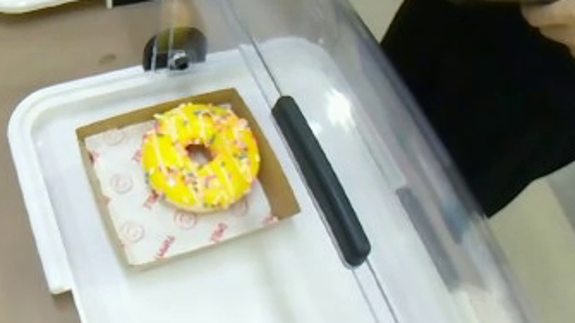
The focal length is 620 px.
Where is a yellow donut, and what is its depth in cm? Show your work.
Location: (194, 186)
Edges: (143, 157), (258, 157)
Size in pixels = 258 - 143 = 115 px
True size ≈ 9.1 cm
Depth = focal length × true size / size in pixels = 620 × 9.1 / 115 = 49.1 cm
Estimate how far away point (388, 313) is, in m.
0.279
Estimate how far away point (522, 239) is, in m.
1.559
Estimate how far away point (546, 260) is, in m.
1.539
